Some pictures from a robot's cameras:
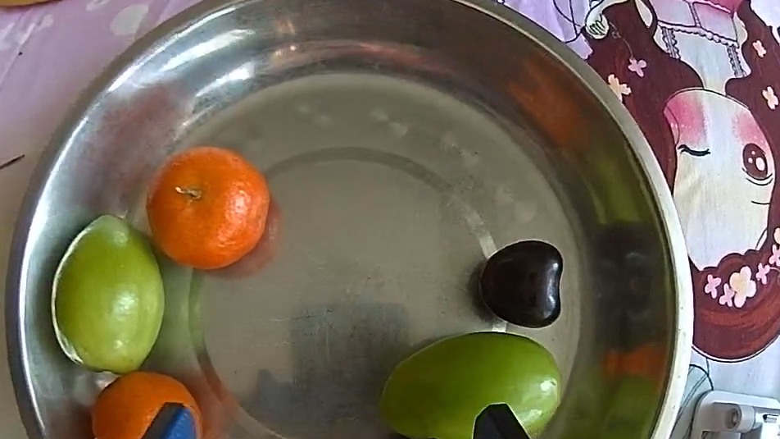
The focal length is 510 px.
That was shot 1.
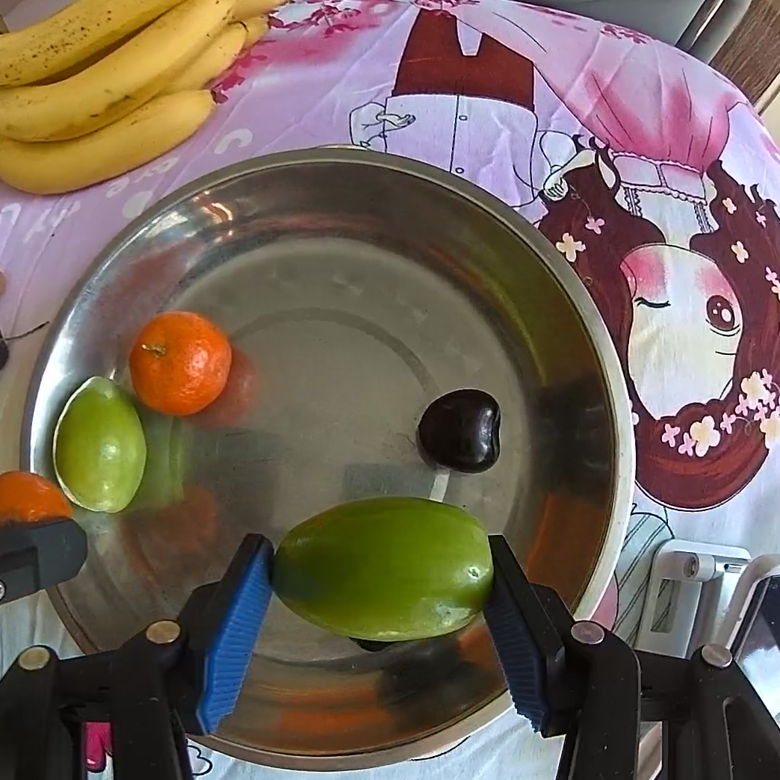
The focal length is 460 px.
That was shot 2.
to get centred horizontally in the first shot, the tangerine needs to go right.
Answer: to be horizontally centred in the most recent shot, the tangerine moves right.
